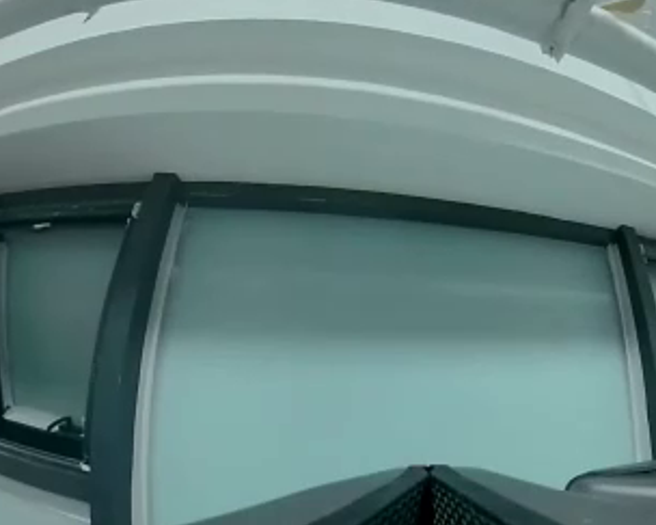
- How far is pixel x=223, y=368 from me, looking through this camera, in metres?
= 0.821
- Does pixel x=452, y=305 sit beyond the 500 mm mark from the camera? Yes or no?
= yes
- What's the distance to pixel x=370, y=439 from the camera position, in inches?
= 28.9
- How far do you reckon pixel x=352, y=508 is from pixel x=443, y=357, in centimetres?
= 82.2
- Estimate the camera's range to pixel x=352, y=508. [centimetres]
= 7.2
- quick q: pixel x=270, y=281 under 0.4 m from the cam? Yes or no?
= no
